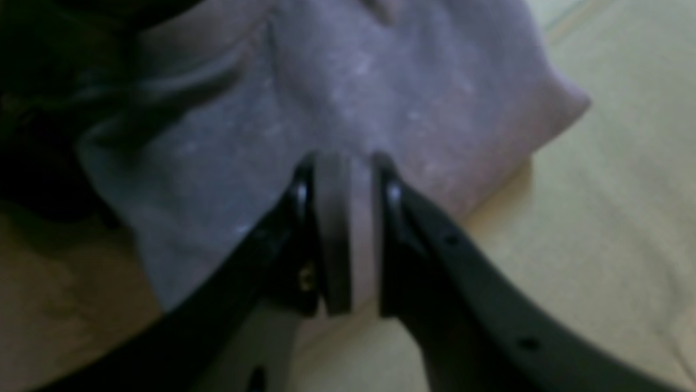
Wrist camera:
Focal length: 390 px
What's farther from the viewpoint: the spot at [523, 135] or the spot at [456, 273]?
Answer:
spot at [523, 135]
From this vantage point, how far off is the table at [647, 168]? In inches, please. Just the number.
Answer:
8.3
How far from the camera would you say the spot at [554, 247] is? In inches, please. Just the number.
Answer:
8.0
